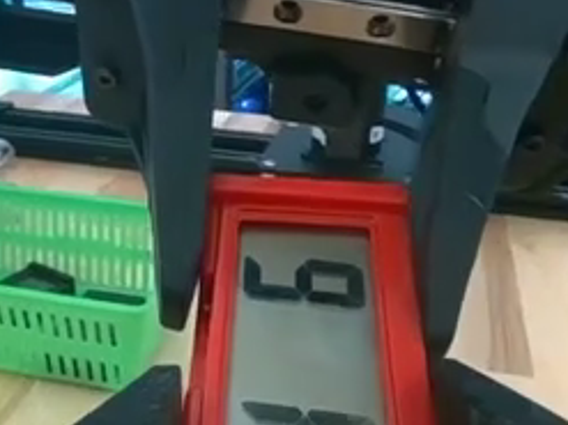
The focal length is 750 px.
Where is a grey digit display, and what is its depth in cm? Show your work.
Position in the image: (306, 389)
Edge pixels: (228, 350), (378, 356)
Size in the image = √((378 − 228)² + (356 − 350)²) = 150 px
Physical size ≈ 2.2 cm
Distance = focal length × physical size ÷ size in the image = 750 × 2.2 ÷ 150 = 11.0 cm
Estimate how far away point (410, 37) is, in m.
0.158
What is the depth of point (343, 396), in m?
0.103
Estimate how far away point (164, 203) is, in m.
0.118
